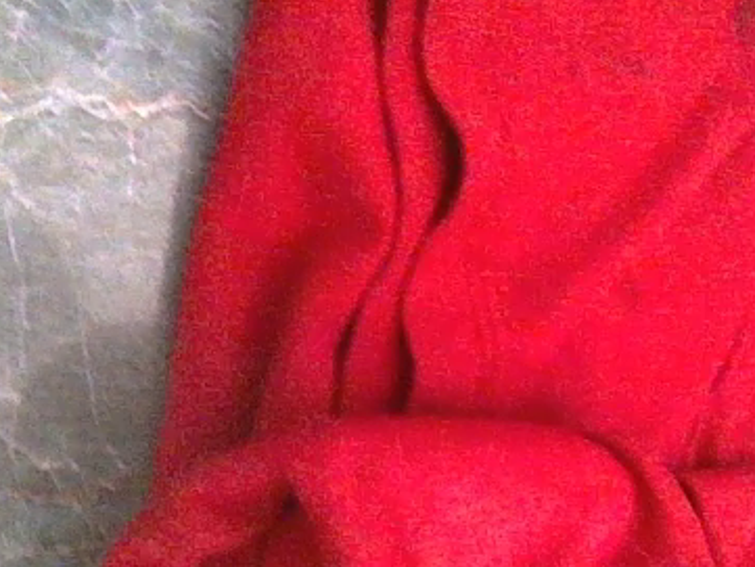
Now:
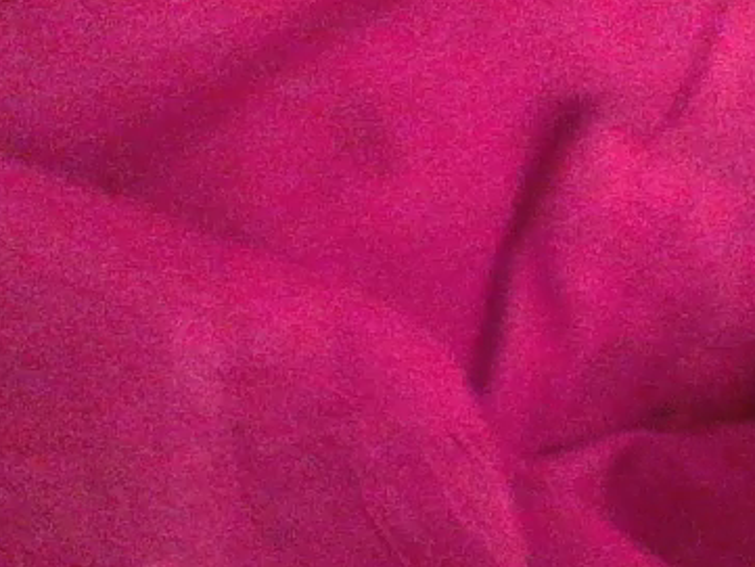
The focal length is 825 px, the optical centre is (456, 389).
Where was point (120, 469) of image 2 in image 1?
out of view
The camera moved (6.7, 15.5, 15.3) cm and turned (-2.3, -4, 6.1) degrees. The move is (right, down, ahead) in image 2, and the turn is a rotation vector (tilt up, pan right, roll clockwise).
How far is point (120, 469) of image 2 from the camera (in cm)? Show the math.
Match in image 1: out of view, so can't triangulate
Estimated depth ≈ 8.7 cm
